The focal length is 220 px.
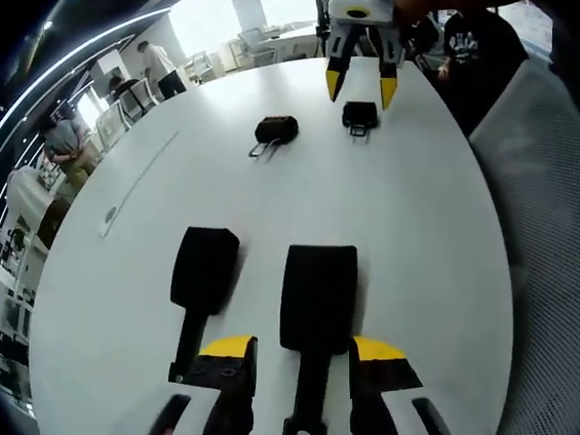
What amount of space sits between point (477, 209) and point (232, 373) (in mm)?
256

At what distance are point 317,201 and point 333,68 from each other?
0.195m

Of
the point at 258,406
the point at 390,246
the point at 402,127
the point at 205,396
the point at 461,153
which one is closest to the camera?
the point at 205,396

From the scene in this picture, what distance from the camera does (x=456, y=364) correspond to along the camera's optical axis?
0.330 feet

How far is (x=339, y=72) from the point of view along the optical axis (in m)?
0.246

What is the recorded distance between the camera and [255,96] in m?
0.446

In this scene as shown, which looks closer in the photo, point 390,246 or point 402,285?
point 402,285

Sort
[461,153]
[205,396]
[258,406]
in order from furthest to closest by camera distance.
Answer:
[461,153] > [258,406] > [205,396]

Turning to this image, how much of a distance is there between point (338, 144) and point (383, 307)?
0.205m

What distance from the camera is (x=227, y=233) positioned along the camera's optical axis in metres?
0.191

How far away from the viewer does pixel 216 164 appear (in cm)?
30.6

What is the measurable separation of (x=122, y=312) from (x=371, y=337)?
28.1 cm

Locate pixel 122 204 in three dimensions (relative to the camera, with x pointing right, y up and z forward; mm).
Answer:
(-327, 32, 334)

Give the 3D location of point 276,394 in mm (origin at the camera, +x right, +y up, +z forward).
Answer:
(-12, -132, 124)

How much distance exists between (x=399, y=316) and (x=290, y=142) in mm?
252

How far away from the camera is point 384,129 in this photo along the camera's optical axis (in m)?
0.270

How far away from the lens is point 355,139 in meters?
0.268

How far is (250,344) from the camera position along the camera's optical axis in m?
0.089

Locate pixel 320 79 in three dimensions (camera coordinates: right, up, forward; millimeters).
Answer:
(68, 329, 439)

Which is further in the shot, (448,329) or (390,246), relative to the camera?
(390,246)

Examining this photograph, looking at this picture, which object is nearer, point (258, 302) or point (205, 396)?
point (205, 396)

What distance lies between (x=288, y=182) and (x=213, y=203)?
0.096 meters

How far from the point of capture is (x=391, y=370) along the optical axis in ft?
0.207
